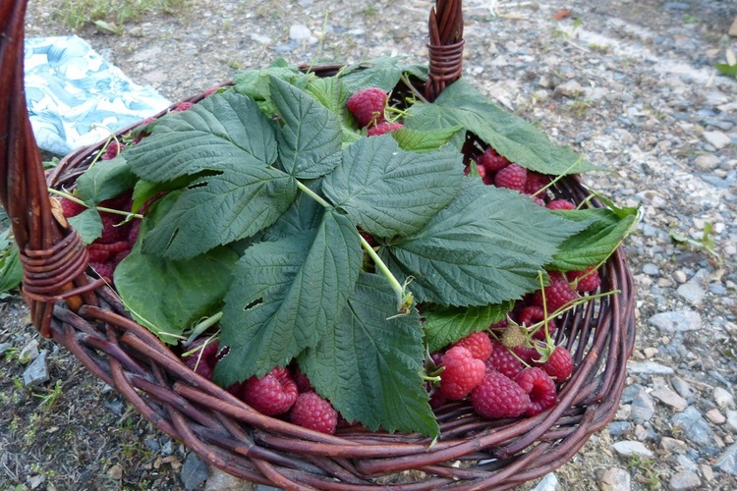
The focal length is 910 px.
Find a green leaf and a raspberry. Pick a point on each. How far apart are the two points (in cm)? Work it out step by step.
Green leaf: pixel (480, 248), depth ≈ 43.2 cm
Raspberry: pixel (270, 392), depth ≈ 39.4 cm
Difference in the image plane ≈ 11.4 cm
Depth difference = 43.2 − 39.4 = 3.8 cm
Total distance = √(difference in the image plane² + depth difference²) = √(11.4² + 3.8²) = 12.0 cm
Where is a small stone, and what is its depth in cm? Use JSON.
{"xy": [677, 320], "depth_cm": 60.6}
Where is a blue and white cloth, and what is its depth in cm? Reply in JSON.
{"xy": [80, 94], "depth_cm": 74.2}
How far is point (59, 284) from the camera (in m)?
0.374
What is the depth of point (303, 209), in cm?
44.0
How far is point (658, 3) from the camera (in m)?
1.015
